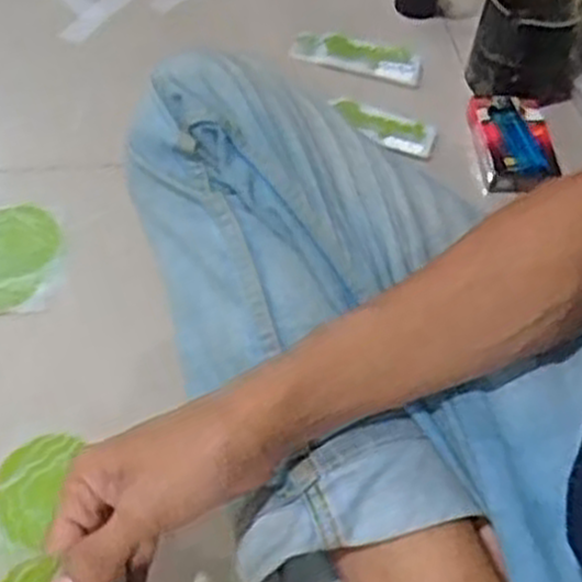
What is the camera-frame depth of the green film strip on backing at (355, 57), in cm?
80.1
